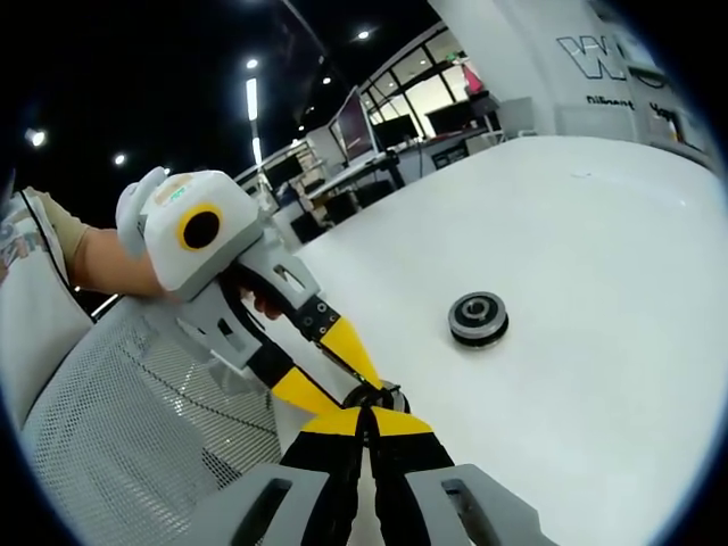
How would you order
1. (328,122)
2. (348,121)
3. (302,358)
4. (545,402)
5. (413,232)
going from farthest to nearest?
(328,122) > (348,121) > (413,232) > (302,358) > (545,402)

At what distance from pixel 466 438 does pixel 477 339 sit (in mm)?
64

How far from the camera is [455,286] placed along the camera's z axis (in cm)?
21.1

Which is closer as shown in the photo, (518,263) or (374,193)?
(518,263)

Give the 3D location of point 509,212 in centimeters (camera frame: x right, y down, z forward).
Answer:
(19.3, -10.3, 27.4)

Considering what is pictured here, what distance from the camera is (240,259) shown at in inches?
5.79

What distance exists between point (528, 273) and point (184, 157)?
4268mm

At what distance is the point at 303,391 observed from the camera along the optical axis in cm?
12.1

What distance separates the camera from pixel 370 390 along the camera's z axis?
138 mm

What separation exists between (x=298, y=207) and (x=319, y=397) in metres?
3.672

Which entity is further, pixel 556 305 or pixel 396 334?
pixel 396 334

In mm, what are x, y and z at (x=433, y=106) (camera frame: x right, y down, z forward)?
(962, -2610, 2626)

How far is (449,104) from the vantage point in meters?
2.379

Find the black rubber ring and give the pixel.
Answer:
(381,393)

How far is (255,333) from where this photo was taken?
5.23 inches

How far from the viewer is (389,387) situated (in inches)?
5.45

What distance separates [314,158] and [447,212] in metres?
4.369

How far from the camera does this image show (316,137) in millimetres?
3860
